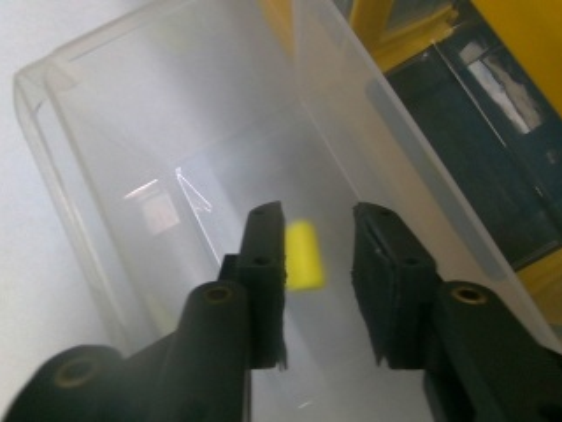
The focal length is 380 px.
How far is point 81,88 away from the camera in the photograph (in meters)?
0.09

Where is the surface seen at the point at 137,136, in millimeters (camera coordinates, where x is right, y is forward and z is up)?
(-72, 193, 38)

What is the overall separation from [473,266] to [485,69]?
0.09m

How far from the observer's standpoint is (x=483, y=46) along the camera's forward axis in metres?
0.18

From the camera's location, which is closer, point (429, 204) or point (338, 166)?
point (429, 204)

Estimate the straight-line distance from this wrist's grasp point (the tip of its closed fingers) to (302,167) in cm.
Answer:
7.8

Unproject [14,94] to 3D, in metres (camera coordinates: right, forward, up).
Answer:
(-0.140, 0.200, 0.061)

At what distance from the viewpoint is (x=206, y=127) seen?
0.19m

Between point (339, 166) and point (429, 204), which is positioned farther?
point (339, 166)

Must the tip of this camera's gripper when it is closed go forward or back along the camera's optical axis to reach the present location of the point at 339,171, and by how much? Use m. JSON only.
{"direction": "forward", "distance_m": 0.072}

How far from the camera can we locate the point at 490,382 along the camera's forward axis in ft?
0.17

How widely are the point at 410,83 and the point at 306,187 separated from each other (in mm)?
69

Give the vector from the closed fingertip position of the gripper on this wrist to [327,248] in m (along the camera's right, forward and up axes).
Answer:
(0.011, 0.066, -0.011)

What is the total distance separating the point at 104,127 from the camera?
0.640 ft

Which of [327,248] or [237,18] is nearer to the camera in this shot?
[327,248]

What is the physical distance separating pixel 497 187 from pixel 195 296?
0.493 ft

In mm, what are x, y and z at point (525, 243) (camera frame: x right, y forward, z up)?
(106, 162, -14)

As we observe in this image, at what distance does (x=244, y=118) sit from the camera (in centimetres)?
19.3

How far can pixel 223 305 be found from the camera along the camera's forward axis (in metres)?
0.07

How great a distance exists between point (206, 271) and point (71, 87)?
0.11m

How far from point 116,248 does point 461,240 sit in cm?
15.2

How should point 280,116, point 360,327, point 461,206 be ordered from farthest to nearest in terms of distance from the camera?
point 280,116 → point 360,327 → point 461,206

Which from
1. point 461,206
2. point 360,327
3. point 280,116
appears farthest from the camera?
point 280,116

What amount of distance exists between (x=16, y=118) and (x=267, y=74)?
0.13m

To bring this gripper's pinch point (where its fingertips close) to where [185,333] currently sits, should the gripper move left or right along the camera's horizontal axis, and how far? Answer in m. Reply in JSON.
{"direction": "left", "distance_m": 0.026}

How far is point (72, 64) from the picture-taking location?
8.9 cm

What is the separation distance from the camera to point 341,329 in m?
0.17
